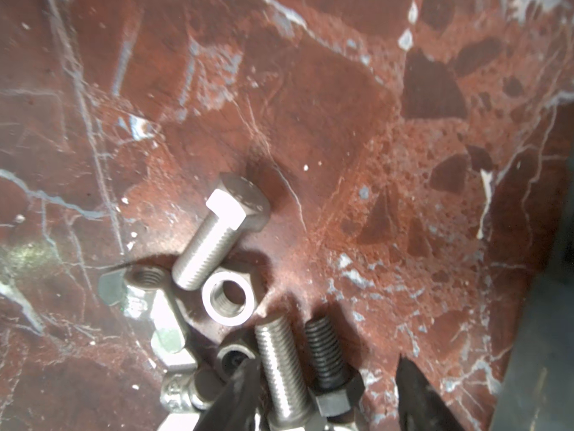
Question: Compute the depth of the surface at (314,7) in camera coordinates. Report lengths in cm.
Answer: 11.4 centimetres, roughly.

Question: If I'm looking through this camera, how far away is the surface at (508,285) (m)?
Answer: Its depth is about 0.113 metres.

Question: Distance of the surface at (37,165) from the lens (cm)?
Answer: The depth is 15.5 centimetres.

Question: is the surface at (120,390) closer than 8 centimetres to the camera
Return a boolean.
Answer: False

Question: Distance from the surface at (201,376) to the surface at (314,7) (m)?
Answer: Just about 0.156 metres.

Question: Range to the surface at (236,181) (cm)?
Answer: I'd estimate 12.0 centimetres.

